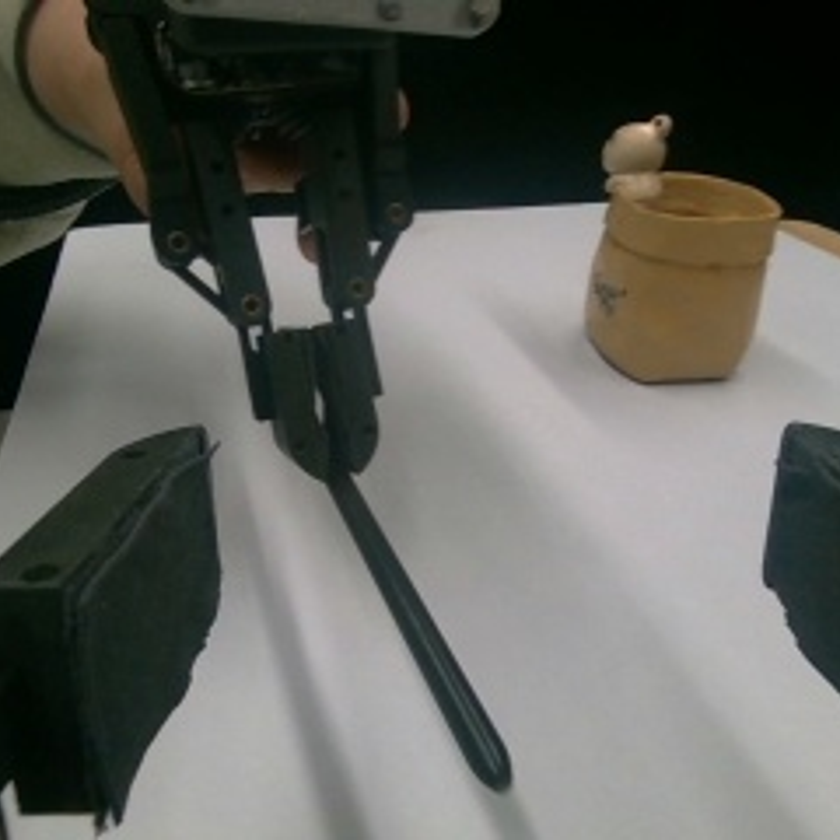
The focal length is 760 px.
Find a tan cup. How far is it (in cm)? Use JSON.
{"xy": [687, 239], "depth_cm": 30.6}
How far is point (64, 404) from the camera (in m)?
0.307
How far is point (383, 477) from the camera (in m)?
0.274
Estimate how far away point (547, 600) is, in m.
0.224
